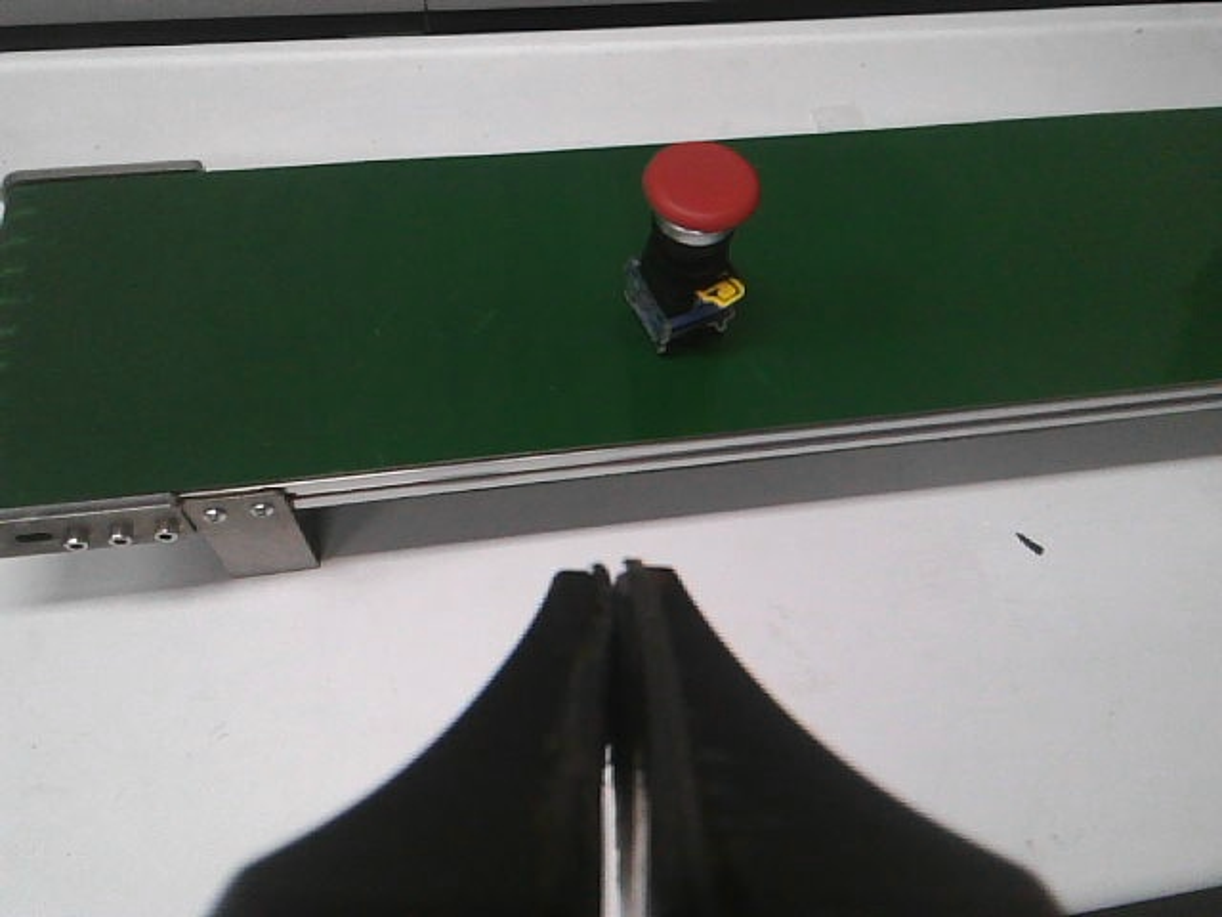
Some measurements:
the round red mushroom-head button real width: 38 mm
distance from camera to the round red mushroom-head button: 309 mm
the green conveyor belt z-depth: 351 mm
